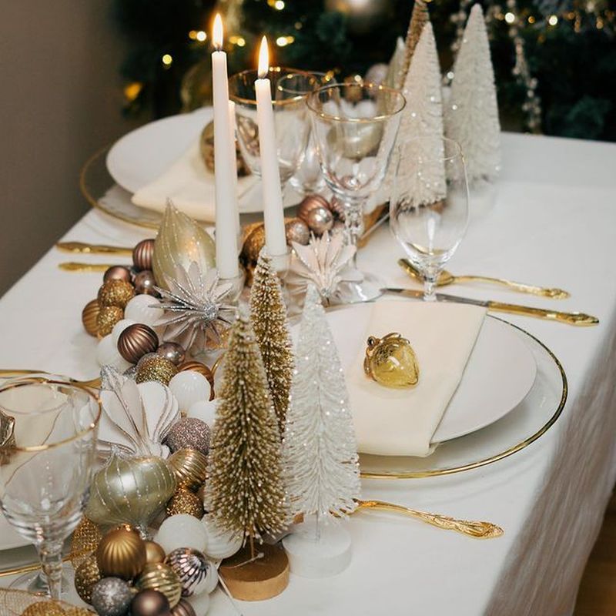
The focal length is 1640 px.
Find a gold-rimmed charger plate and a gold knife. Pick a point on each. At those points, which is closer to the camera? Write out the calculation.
Gold-rimmed charger plate: at (492, 434), depth ≈ 140.9 cm
Gold knife: at (505, 307), depth ≈ 163.2 cm
Comparison: 140.9 < 163.2
Answer: gold-rimmed charger plate
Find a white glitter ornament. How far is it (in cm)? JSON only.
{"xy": [319, 424], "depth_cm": 124.5}
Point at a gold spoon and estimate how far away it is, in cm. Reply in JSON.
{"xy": [484, 279], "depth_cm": 169.7}
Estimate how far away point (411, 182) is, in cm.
154.9
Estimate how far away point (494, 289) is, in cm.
168.4
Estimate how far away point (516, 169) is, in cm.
199.4
